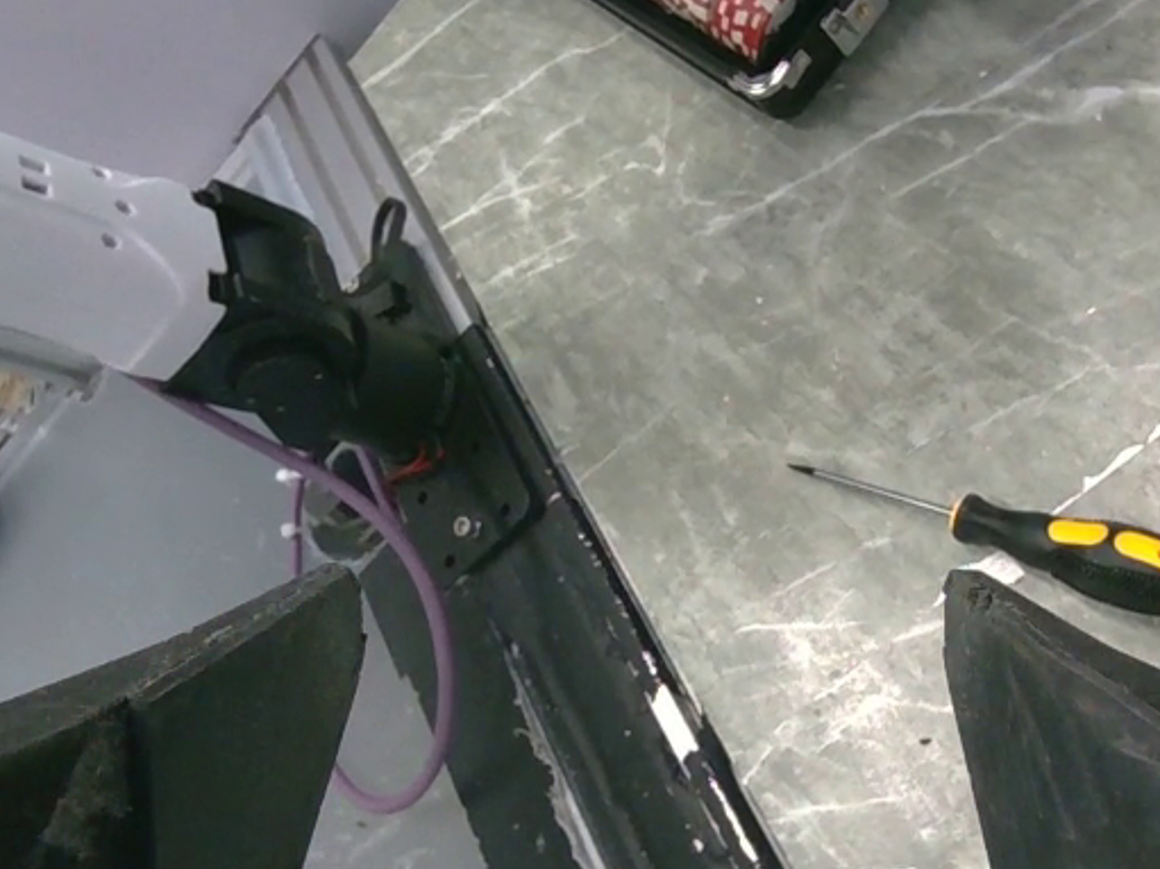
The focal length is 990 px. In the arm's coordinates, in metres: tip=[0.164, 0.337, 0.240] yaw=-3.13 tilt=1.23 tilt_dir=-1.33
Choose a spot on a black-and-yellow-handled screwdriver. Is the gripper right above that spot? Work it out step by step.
Black-and-yellow-handled screwdriver: at (1138, 570)
Where the gripper would land: (1031, 680)
Offset right in the picture ≈ 0.041 m
Offset up in the picture ≈ 0.031 m
Picture right, in the arm's axes = (cos(yaw), sin(yaw)) = (cos(-3.13), sin(-3.13)) = (-1.000, -0.012)
Picture up, in the arm's axes = (-sin(yaw), cos(yaw)) = (0.012, -1.000)
Move = offset right × picture right + offset up × picture up = 0.041 × (-1.000, -0.012) + 0.031 × (0.012, -1.000) = (-0.041, -0.031) m
Target = tip + move = (0.164, 0.337) + (-0.041, -0.031) = (0.123, 0.306) m
Distance to move = √((-0.041)² + (-0.031)²) = 0.051 m
Lined up (within 0.02 m)? 0.051 ≥ 0.02, so no
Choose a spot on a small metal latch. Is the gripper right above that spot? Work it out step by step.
Small metal latch: at (850, 19)
Where the gripper would land: (1031, 680)
Offset right in the picture ≈ -0.038 m
Offset up in the picture ≈ 0.259 m
Picture right, in the arm's axes = (cos(yaw), sin(yaw)) = (cos(-3.13), sin(-3.13)) = (-1.000, -0.012)
Picture up, in the arm's axes = (-sin(yaw), cos(yaw)) = (0.012, -1.000)
Move = offset right × picture right + offset up × picture up = -0.038 × (-1.000, -0.012) + 0.259 × (0.012, -1.000) = (0.041, -0.259) m
Target = tip + move = (0.164, 0.337) + (0.041, -0.259) = (0.205, 0.078) m
Distance to move = √(0.041² + (-0.259)²) = 0.262 m
Lined up (within 0.02 m)? 0.262 ≥ 0.02, so no
